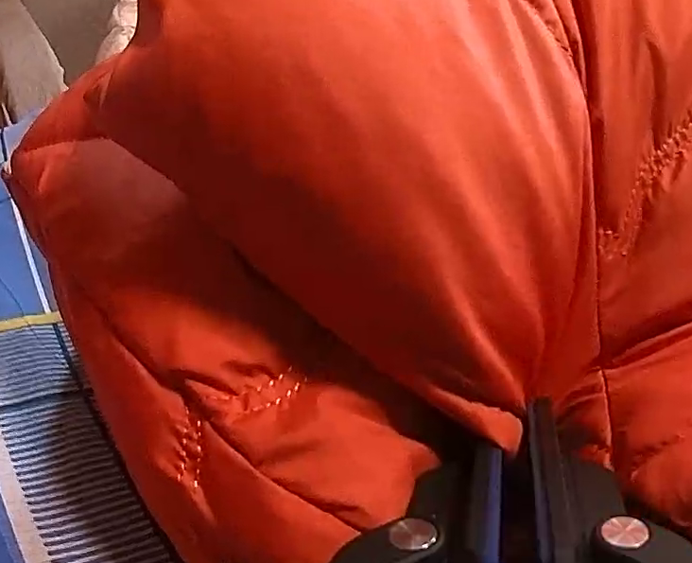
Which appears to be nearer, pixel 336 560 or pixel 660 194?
pixel 336 560

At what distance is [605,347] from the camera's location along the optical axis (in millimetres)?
114

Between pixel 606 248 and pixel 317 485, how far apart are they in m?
0.075

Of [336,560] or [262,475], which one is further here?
[262,475]

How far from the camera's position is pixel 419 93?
92 mm

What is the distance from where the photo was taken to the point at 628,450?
0.095m

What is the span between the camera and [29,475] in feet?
0.557

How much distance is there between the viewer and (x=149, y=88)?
0.095 meters

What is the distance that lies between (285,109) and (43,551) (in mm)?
151

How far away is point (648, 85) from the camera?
109 millimetres

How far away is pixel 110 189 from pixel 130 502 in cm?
9.9

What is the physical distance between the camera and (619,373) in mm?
110

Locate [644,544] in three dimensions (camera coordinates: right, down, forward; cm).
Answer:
(3.8, 3.6, 6.5)

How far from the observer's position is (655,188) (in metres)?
0.111

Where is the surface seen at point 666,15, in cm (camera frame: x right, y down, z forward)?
(6.9, -6.2, 10.7)

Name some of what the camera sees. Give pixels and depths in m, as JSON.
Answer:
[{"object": "orange puffer jacket", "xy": [505, 141], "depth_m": 0.097}]

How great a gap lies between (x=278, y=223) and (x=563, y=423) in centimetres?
6.7
